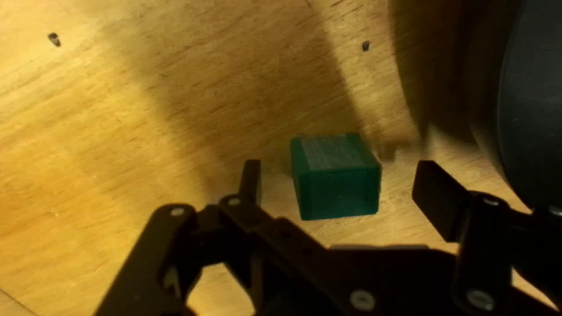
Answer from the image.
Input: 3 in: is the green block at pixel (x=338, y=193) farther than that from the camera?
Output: Yes
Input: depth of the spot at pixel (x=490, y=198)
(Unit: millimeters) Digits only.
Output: 122
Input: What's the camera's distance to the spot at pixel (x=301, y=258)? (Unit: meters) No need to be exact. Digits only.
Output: 0.08
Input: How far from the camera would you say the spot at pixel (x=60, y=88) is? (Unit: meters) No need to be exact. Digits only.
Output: 0.17
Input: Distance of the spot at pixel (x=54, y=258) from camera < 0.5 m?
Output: Yes
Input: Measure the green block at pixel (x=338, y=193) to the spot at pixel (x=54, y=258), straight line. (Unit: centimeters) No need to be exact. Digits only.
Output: 20
